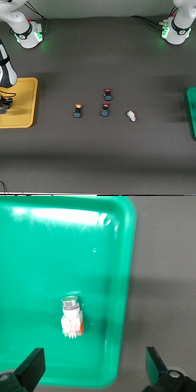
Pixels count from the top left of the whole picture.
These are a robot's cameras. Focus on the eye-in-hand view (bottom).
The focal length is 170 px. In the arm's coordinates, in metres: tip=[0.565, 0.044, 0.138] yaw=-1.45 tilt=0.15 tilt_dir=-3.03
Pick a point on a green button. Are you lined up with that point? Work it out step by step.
Green button: at (72, 317)
Going straight down, the gripper lands at: (101, 308)
Error right in the image ≈ -0.046 m
Error up in the image ≈ -0.003 m
Image right, in the arm's axes = (cos(yaw), sin(yaw)) = (cos(-1.45), sin(-1.45)) = (0.121, -0.993)
Image up, in the arm's axes = (-sin(yaw), cos(yaw)) = (0.993, 0.121)
Move = error right × image right + error up × image up = -0.046 × (0.121, -0.993) + (-0.003) × (0.993, 0.121) = (-0.009, 0.045) m
Goal = tip + move = (0.565, 0.044) + (-0.009, 0.045) = (0.556, 0.089) m
Distance to move = √((-0.009)² + 0.045²) = 0.046 m
Lined up (within 0.02 m)? 0.046 ≥ 0.02, so no
